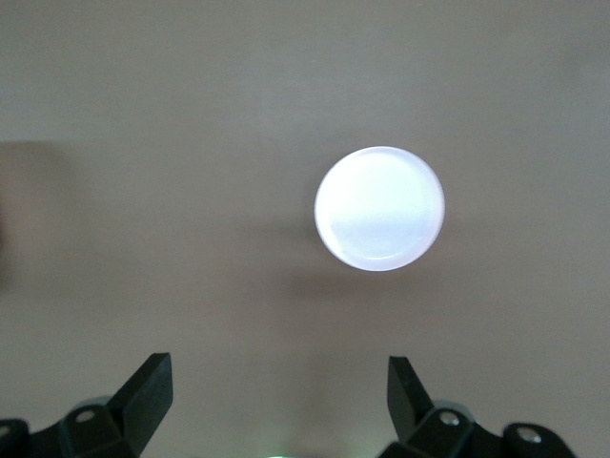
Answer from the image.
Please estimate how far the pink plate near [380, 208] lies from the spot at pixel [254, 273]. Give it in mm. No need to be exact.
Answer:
Roughly 223 millimetres.
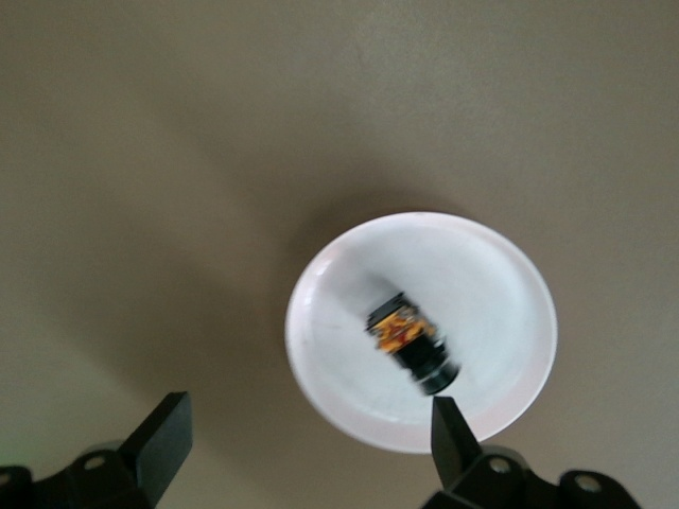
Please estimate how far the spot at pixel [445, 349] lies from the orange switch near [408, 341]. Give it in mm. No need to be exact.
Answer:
Roughly 25 millimetres.
